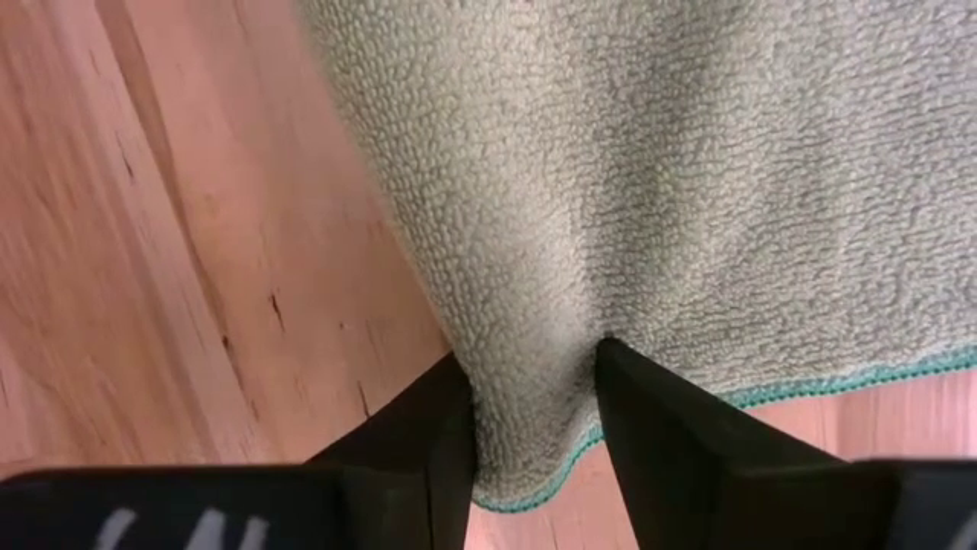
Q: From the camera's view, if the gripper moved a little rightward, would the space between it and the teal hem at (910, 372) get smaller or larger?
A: smaller
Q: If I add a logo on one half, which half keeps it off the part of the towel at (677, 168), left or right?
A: left
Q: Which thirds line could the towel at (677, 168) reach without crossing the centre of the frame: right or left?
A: right
